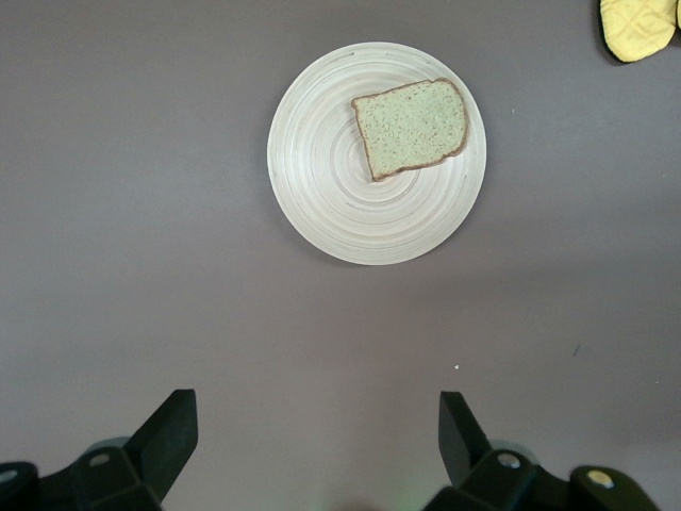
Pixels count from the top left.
<question>Check whether the distance from the camera to the plate at x=330, y=191 exceeds 90cm.</question>
<answer>No.</answer>
<question>Could you estimate how far the point at x=528, y=310 is from the camera?</question>
<answer>63.5cm.</answer>
<question>how about the point at x=256, y=119, is it farther than 30cm from the camera</question>
<answer>Yes.</answer>
<question>For this photo, is the point at x=379, y=44 or the point at x=651, y=448 closer to the camera?</question>
<answer>The point at x=379, y=44.</answer>
<question>What is the distance between the camera and the point at x=140, y=91?</question>
<answer>60.7cm.</answer>
<question>I want to know how far the point at x=554, y=479 is from the camera.</question>
<answer>10.5cm.</answer>
<question>Quick one: depth of the point at x=115, y=44?</question>
<answer>59.8cm.</answer>
